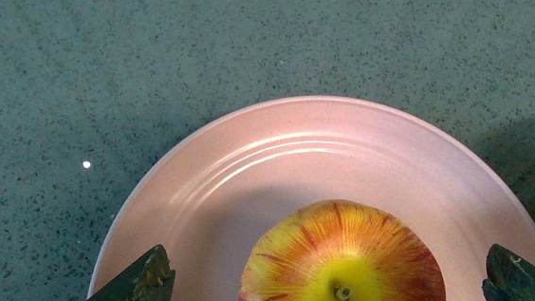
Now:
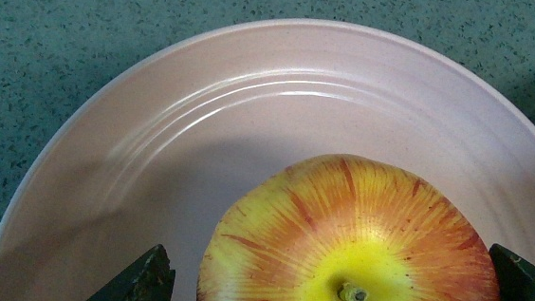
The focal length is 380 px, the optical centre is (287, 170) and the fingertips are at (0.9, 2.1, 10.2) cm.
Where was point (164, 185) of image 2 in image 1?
[209, 223]
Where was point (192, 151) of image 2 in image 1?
[230, 197]
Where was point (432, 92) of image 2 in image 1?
[413, 148]
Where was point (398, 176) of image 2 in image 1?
[373, 213]
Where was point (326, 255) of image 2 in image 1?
[324, 265]
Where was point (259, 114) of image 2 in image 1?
[280, 168]
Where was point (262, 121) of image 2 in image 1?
[282, 173]
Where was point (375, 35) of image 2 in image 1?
[367, 106]
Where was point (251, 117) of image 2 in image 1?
[274, 170]
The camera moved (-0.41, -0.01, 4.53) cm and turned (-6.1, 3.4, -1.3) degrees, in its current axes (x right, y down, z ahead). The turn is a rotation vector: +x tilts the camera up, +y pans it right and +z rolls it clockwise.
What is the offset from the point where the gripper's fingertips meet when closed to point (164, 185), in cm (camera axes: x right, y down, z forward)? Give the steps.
In image 1: (209, 223)
Lens distortion: small
With the camera's turn undone = (209, 223) rotated by (6.1, -3.4, 1.3) degrees = (185, 181)
Parallax in x = 185 - 164 = 21 px
Pixels from centre = 185 - 287 = -102 px
Depth = (focal length · move right - pixels from centre · move ahead) / parallax = (380 · (-0.41) - (-102) · 4.53) / 21 = (-155.8 - (-462.06)) / 21 = 306.26 / 21 = 14.6 cm
Right of the camera = (x - centre x) · depth / focal length = (164 - 287) · 14.6 / 380 = -4.7 cm
Down from the camera = (y - centre y) · depth / focal length = (185 - 170) · 14.6 / 380 = 0.6 cm
Offset = (right, down, depth) - fingertips = (-4.7, 0.6, 14.6) - (0.9, 2.1, 10.2) = (-5.6, -1.5, 4.4) cm
Between the fingers? no
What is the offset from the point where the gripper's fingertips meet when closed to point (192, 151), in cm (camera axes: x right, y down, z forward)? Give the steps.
In image 1: (230, 197)
Lens distortion: small
With the camera's turn undone = (230, 197) rotated by (6.1, -3.4, 1.3) degrees = (207, 155)
Parallax in x = 207 - 192 = 15 px
Pixels from centre = 207 - 287 = -80 px
Depth = (focal length · move right - pixels from centre · move ahead) / parallax = (380 · (-0.41) - (-80) · 4.53) / 15 = (-155.8 - (-362.4)) / 15 = 206.6 / 15 = 13.8 cm
Right of the camera = (x - centre x) · depth / focal length = (192 - 287) · 13.8 / 380 = -3.5 cm
Down from the camera = (y - centre y) · depth / focal length = (151 - 170) · 13.8 / 380 = -0.7 cm
Offset = (right, down, depth) - fingertips = (-3.5, -0.7, 13.8) - (0.9, 2.1, 10.2) = (-4.4, -2.8, 3.6) cm
Between the fingers? no
